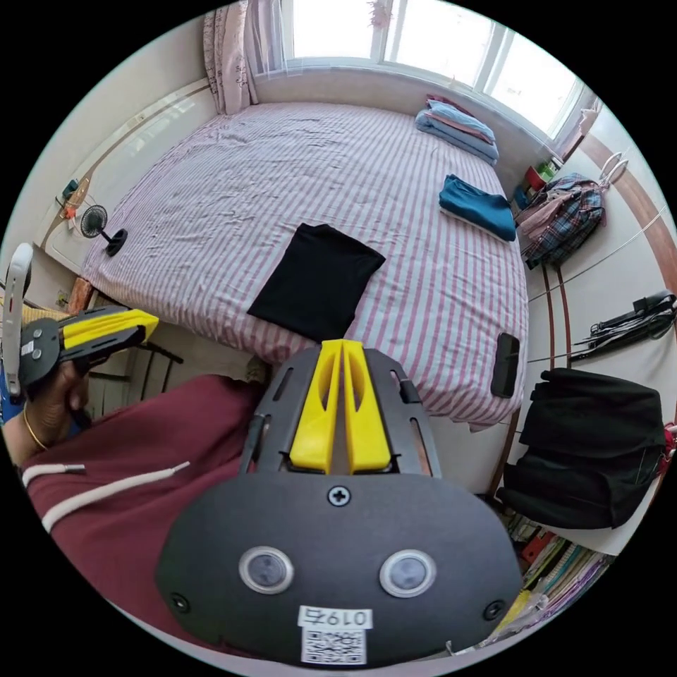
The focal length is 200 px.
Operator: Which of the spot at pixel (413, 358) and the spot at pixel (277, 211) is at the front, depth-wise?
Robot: Out of the spot at pixel (413, 358) and the spot at pixel (277, 211), closest to the camera is the spot at pixel (413, 358).
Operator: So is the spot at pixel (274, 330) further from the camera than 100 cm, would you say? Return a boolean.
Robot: false
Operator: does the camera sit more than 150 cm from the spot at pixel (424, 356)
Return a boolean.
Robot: false
